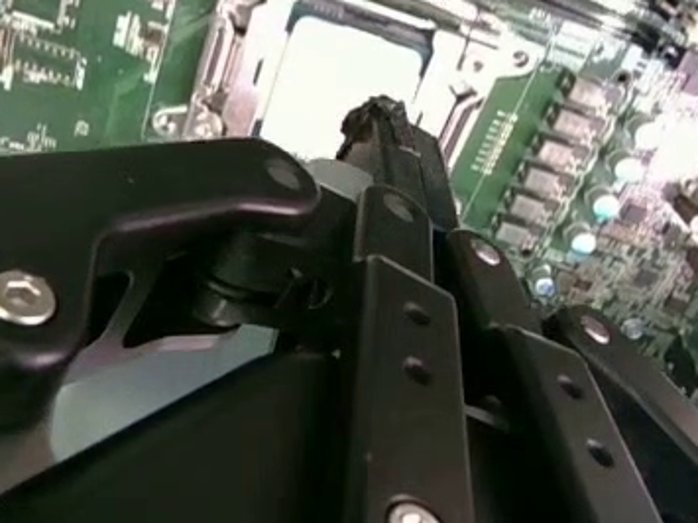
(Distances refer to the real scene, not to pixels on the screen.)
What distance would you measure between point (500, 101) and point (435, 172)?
0.099m

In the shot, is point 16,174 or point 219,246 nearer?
point 16,174

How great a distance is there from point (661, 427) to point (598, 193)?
153 mm

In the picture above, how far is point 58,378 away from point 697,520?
0.263ft

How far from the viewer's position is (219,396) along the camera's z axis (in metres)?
0.081

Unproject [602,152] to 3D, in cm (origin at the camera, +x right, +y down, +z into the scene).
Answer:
(8.1, -3.5, 24.7)

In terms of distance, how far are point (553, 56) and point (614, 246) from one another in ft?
0.241

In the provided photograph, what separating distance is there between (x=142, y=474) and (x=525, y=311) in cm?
6.7

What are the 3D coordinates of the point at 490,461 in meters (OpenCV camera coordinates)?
(0.016, 0.023, 0.090)

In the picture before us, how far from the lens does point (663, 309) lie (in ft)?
0.921

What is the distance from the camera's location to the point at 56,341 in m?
0.072

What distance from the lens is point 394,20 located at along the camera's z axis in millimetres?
220

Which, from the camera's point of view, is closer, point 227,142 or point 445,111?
point 227,142

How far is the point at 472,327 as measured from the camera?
0.111 m

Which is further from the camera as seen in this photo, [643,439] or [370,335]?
[643,439]

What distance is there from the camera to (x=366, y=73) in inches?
8.86

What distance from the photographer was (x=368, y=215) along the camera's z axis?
0.116 metres

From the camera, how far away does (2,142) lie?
0.248 meters

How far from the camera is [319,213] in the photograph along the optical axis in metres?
0.120

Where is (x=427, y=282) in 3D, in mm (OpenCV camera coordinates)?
(11, 3, 108)

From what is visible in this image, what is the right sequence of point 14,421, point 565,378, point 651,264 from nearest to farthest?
point 14,421
point 565,378
point 651,264

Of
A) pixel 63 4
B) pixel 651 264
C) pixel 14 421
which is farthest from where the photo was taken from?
pixel 651 264
